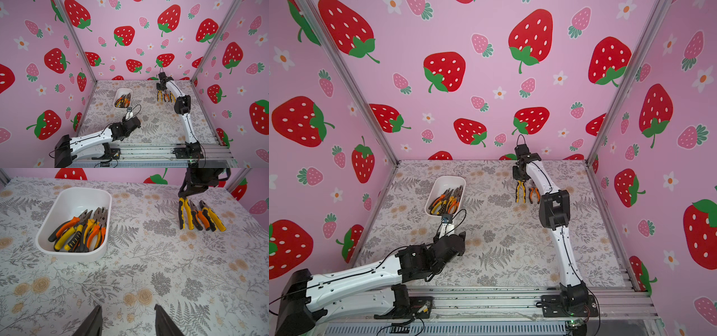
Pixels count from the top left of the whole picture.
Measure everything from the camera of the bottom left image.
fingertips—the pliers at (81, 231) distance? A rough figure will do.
246 millimetres
